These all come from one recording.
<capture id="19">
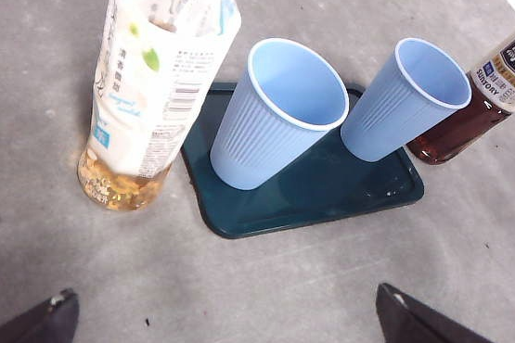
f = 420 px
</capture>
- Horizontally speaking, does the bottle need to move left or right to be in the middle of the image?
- left
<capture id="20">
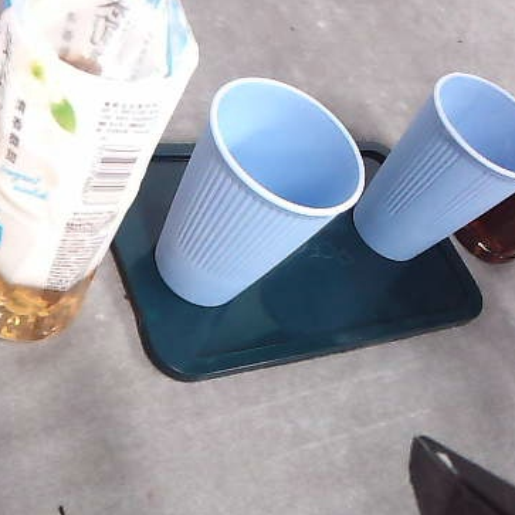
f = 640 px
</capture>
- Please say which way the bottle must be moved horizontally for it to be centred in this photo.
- right
